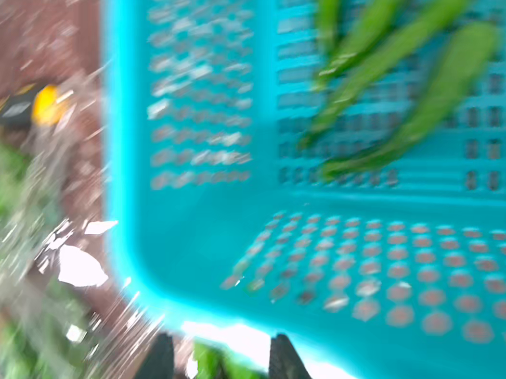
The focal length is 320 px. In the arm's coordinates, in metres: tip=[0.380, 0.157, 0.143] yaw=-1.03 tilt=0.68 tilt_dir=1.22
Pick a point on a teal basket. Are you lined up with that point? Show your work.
Teal basket: pixel (478, 273)
Where the gripper would land, going straight down: (253, 317)
Error right in the picture: about 0.075 m
Error up in the picture: about 0.013 m
Picture right, in the arm's axes = (cos(yaw), sin(yaw)) = (cos(-1.03), sin(-1.03)) = (0.515, -0.857)
Picture up, in the arm's axes = (-sin(yaw), cos(yaw)) = (0.857, 0.515)
Move = error right * picture right + error up * picture up = 0.075 * (0.515, -0.857) + 0.013 * (0.857, 0.515) = (0.050, -0.058) m
Goal = tip + move = (0.380, 0.157) + (0.050, -0.058) = (0.430, 0.099) m
Distance to move = sqrt(0.050^2 + (-0.058)^2) = 0.077 m
Lined up (within 0.02 m)? 0.077 >= 0.02, so no
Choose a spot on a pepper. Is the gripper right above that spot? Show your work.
Pepper: pixel (472, 47)
Where the gripper would land, going straight down: (253, 317)
Error right in the picture: about 0.079 m
Error up in the picture: about 0.105 m
Picture right, in the arm's axes = (cos(yaw), sin(yaw)) = (cos(-1.03), sin(-1.03)) = (0.515, -0.857)
Picture up, in the arm's axes = (-sin(yaw), cos(yaw)) = (0.857, 0.515)
Move = error right * picture right + error up * picture up = 0.079 * (0.515, -0.857) + 0.105 * (0.857, 0.515) = (0.131, -0.014) m
Goal = tip + move = (0.380, 0.157) + (0.131, -0.014) = (0.511, 0.143) m
Distance to move = sqrt(0.131^2 + (-0.014)^2) = 0.132 m
Lined up (within 0.02 m)? 0.132 >= 0.02, so no
